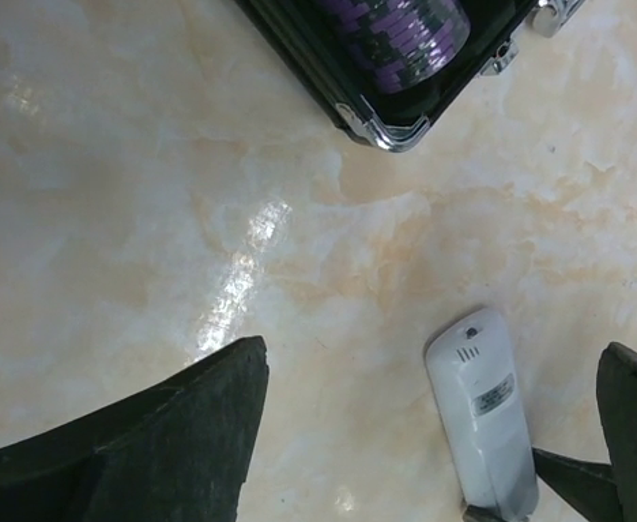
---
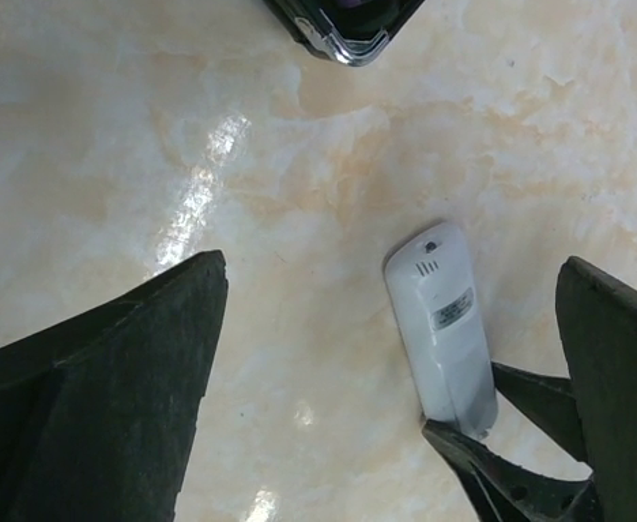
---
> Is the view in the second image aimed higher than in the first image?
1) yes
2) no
2) no
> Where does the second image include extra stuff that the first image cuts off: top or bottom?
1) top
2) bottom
2) bottom
